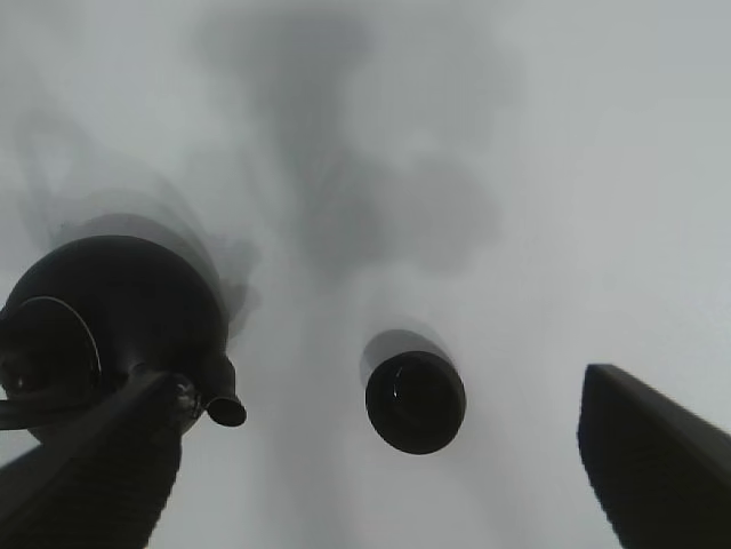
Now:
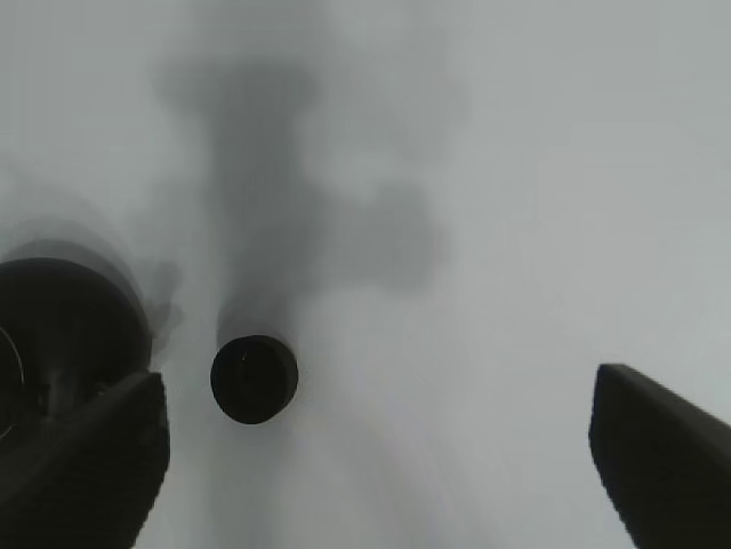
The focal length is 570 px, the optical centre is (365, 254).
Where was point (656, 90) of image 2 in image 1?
out of view
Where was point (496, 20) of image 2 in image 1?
out of view
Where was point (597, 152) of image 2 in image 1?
out of view
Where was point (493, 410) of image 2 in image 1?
hidden
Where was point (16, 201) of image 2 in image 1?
[86, 173]
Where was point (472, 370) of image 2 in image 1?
hidden
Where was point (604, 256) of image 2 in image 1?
out of view
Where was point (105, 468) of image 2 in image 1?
on the gripper
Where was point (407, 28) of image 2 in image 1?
out of view
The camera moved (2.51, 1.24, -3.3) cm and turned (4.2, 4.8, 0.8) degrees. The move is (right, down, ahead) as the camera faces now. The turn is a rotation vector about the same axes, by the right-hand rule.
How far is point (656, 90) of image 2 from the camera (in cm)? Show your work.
Same point in image 1: out of view, so can't triangulate
Estimated depth ≈ 29.7 cm
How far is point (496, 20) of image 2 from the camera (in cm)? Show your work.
Same point in image 1: out of view, so can't triangulate
Estimated depth ≈ 31.9 cm
